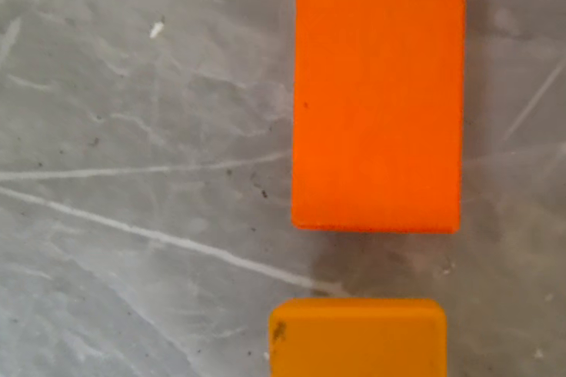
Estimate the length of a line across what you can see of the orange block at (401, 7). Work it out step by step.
Physical size: about 2.8 cm
Edges: (297, 5), (463, 9)
Size in the image = sqrt((463 - 297)^2 + (9 - 5)^2) = 166 px
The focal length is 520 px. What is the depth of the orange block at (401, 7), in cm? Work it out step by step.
Depth = focal length * physical size / size in the image = 520 * 2.8 / 166 = 8.8 cm
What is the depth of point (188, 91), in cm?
10.8
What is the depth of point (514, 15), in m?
0.100
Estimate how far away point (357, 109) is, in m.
0.088
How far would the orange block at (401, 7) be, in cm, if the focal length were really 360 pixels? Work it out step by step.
Depth = focal length * physical size / size in the image = 360 * 2.8 / 166 = 6.1 cm
